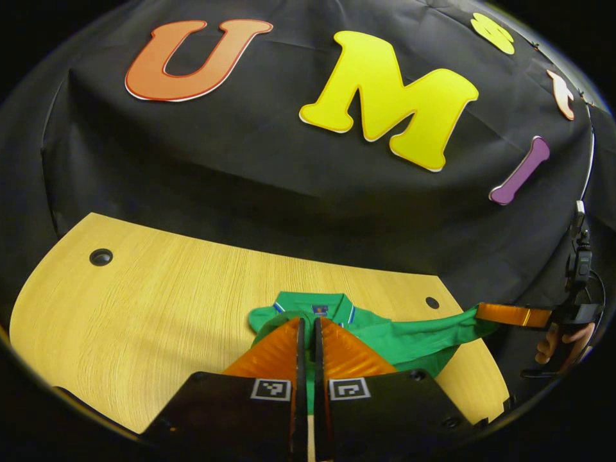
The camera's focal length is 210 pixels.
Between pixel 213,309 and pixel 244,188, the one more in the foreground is pixel 213,309.
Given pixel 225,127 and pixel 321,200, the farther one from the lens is pixel 321,200.
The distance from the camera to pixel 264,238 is 41.6 centimetres.
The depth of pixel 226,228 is 39.2 centimetres.
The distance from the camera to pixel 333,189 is 37.0 centimetres.
